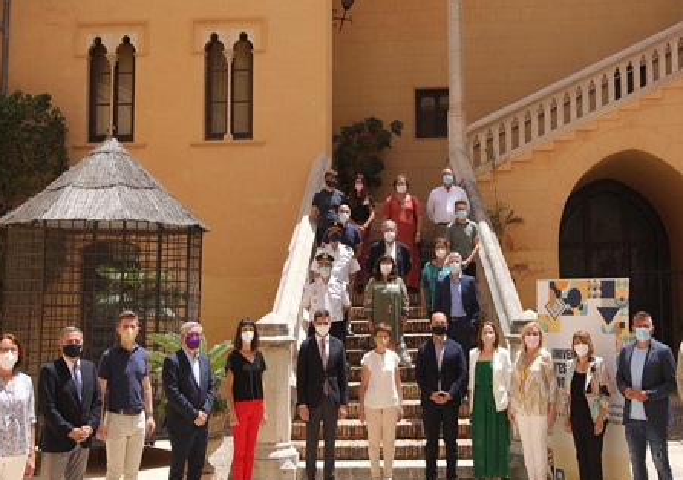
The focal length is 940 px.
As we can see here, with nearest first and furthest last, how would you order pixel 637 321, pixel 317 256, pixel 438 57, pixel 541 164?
pixel 637 321
pixel 317 256
pixel 541 164
pixel 438 57

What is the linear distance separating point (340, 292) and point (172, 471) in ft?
12.7

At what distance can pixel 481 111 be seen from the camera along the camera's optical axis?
19274 millimetres

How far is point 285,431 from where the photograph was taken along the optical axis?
10.6 m

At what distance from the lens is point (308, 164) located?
16.9m

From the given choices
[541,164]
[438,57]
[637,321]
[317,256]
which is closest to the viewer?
[637,321]

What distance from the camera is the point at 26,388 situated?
24.1 ft

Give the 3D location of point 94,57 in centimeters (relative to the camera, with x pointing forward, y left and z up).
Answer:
(1785, 463, 343)

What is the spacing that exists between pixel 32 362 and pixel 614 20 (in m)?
13.1

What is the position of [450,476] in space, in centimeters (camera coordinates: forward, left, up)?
(990, -115, -248)

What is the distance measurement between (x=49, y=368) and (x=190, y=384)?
1362mm

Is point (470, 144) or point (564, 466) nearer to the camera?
point (564, 466)

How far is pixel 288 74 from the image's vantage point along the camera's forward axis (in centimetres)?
1710

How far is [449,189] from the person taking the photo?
14.6 m

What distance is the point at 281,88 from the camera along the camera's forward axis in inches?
673

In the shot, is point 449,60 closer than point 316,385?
No

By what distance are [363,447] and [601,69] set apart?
8.67m

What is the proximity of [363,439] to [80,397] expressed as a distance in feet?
13.6

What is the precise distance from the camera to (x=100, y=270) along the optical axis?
1203 cm

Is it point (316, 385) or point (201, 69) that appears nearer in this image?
point (316, 385)

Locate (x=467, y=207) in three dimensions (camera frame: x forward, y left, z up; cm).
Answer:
(1413, -191, 49)

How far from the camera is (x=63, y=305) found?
38.8ft

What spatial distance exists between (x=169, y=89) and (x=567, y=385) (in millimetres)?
10523
